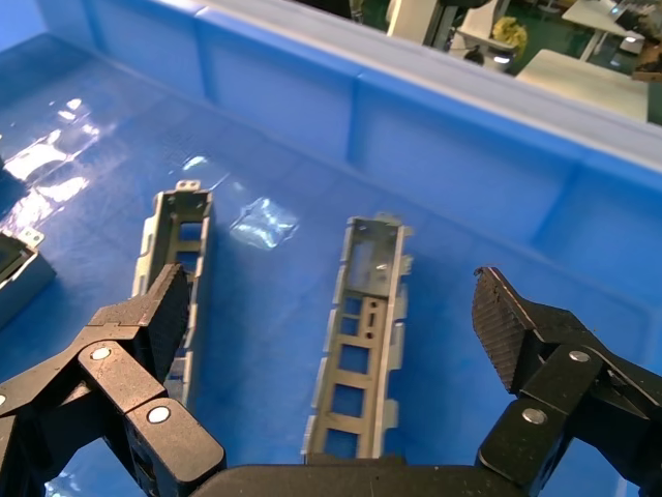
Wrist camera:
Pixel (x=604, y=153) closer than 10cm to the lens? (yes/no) no
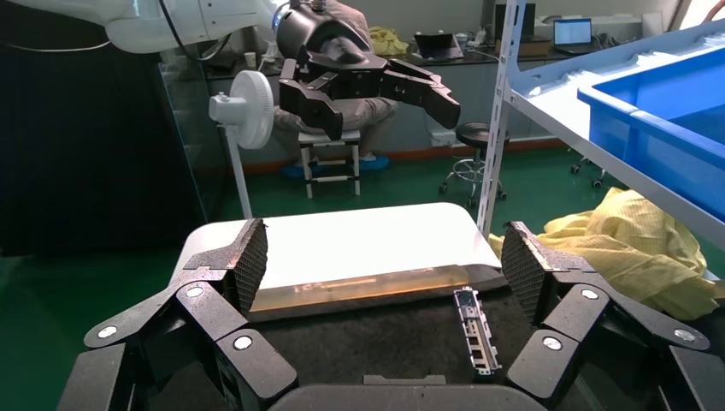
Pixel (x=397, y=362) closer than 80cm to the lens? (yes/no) yes
